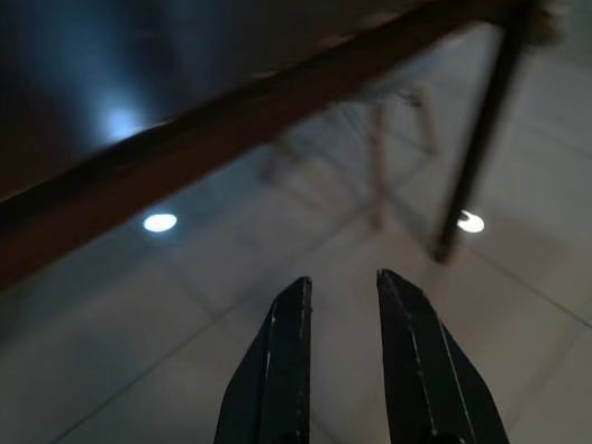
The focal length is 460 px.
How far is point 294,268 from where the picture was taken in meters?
1.039

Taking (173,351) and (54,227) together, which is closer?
(54,227)

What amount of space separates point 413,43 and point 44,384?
0.885 m

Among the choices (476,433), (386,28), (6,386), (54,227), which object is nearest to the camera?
(476,433)

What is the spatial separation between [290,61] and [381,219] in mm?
798

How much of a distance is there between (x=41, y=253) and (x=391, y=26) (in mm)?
354

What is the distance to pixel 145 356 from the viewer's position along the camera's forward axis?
0.909 metres

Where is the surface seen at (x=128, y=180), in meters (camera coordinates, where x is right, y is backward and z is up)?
(-0.112, -0.313, 0.028)

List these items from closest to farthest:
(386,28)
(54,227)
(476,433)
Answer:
(476,433) → (54,227) → (386,28)

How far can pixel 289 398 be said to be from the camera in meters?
0.067

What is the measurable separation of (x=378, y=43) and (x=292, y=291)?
1.254ft

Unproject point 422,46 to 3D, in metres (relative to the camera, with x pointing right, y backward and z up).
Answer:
(0.138, -0.495, 0.189)

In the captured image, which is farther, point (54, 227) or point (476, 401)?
point (54, 227)

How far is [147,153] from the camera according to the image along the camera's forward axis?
0.314m

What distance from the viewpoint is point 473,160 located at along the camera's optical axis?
0.836 meters

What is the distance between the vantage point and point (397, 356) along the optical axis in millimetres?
85

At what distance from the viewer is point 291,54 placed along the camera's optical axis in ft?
1.235

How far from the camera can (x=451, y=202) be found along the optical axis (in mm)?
910

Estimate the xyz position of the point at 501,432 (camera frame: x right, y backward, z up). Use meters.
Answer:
(0.033, -0.071, -0.033)

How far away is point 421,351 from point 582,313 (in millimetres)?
1052

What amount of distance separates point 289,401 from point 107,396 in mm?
926

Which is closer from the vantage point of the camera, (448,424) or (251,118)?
(448,424)

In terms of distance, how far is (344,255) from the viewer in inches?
41.68
